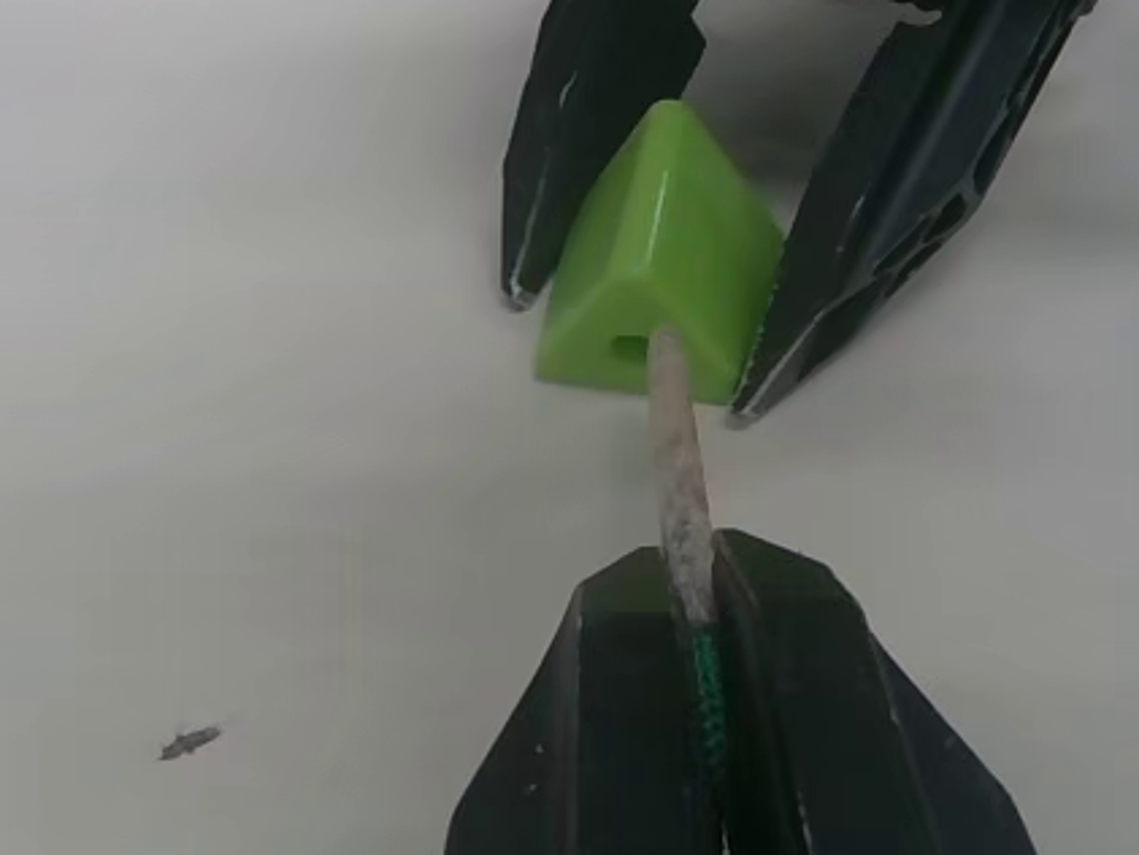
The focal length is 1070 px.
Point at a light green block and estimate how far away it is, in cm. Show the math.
Location: (677, 244)
Edges: (624, 391), (713, 141)
Size in the image = sqrt((713 - 624)^2 + (391 - 141)^2) = 265 px
Real size ≈ 3.6 cm
Depth = focal length * real size / size in the image = 1070 * 3.6 / 265 = 14.5 cm
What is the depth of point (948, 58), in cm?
12.7
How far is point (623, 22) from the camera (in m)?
0.152
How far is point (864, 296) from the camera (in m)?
0.134
